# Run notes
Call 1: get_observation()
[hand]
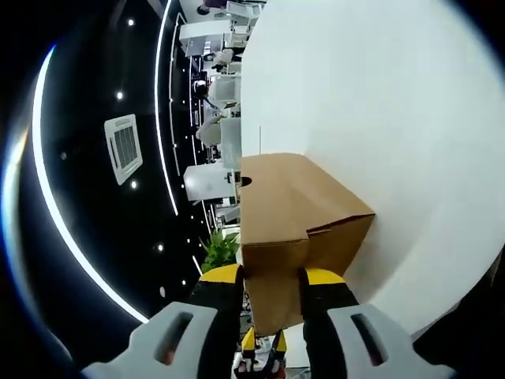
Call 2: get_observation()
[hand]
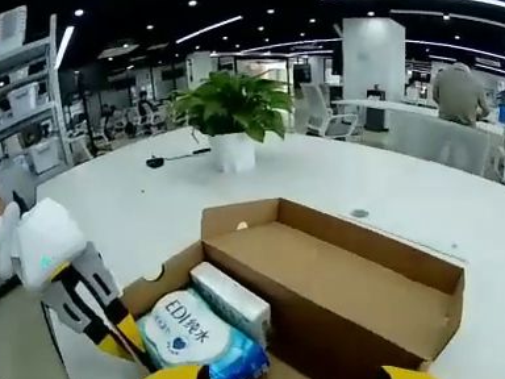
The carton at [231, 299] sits twenty-eight centimetres from the camera.
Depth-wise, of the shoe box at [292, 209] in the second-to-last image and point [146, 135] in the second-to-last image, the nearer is the shoe box at [292, 209] in the second-to-last image.
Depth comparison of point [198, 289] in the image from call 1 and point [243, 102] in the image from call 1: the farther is point [243, 102] in the image from call 1.
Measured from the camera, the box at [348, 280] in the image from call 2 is twenty-eight centimetres away.
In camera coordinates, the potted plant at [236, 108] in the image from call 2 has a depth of seventy-eight centimetres.
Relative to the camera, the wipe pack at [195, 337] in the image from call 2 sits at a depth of twenty-four centimetres.
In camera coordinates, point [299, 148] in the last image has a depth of one hundred thirteen centimetres.
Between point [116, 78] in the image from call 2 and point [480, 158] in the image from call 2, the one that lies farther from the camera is point [116, 78] in the image from call 2.
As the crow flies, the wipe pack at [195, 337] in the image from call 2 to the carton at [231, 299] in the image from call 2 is six centimetres.
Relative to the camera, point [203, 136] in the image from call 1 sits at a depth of two hundred fifty-nine centimetres.
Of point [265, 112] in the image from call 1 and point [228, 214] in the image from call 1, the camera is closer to point [265, 112] in the image from call 1.
